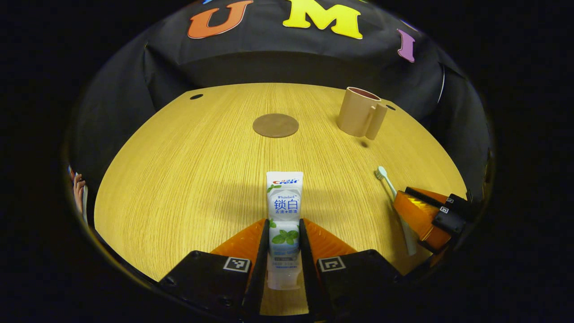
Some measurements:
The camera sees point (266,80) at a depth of 487 mm.
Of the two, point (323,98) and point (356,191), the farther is point (323,98).
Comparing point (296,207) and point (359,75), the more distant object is point (359,75).
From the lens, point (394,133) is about 310 mm away.
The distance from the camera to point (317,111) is 326 mm.
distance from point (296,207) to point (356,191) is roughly 97 mm
